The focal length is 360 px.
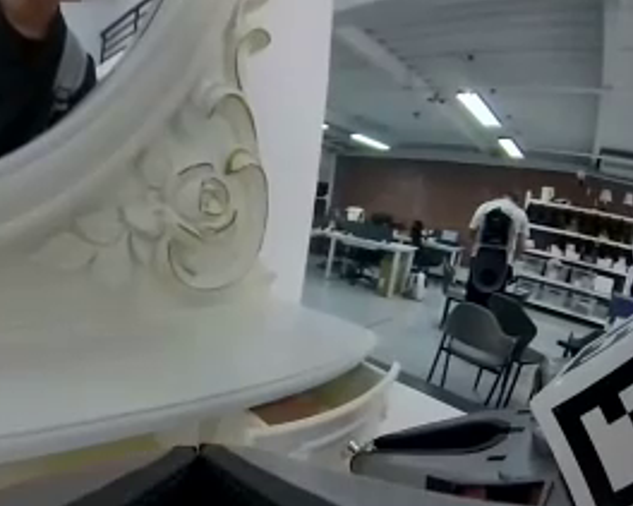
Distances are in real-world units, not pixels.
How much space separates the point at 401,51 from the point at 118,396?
12.929 feet

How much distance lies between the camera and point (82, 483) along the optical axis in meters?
0.067

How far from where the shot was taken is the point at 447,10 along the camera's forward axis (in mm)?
2521

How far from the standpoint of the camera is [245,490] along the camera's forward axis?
0.254ft

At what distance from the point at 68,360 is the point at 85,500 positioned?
0.504 feet

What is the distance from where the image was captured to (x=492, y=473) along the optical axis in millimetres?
174

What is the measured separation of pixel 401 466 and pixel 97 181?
259 mm

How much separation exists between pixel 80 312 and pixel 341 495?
0.231 meters

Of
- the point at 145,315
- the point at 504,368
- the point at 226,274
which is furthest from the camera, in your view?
the point at 504,368

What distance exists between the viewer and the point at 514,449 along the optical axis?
0.625 ft

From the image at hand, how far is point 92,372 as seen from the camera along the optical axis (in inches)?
6.79

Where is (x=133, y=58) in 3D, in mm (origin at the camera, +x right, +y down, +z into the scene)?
(-121, -142, 215)

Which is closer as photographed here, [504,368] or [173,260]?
[173,260]

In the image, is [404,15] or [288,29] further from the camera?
[404,15]

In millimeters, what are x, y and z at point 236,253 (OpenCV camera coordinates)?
(-74, 0, 333)

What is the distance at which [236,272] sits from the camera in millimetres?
338

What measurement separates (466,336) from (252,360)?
2439 millimetres

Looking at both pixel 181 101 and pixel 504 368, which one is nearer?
pixel 181 101

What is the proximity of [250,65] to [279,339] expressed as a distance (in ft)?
0.849

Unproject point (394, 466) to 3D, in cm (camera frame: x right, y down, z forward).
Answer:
(5.0, 12.1, 19.8)

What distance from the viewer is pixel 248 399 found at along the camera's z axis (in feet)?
0.648

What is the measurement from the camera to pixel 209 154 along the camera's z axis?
291mm

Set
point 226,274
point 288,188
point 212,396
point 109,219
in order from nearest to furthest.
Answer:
point 212,396, point 109,219, point 226,274, point 288,188
